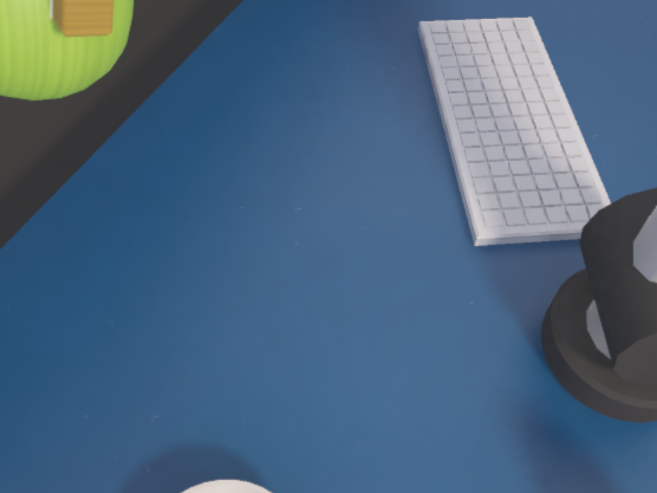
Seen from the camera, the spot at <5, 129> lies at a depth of 719 mm.
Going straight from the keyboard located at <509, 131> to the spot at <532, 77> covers 87 mm.
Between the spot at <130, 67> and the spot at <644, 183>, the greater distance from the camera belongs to the spot at <130, 67>.
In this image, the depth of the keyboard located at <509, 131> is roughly 643 mm.
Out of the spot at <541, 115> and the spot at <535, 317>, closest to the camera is the spot at <535, 317>.
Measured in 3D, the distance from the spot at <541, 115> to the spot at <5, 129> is 557 mm.
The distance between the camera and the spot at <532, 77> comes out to 689 mm.
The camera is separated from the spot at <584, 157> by 624 mm.
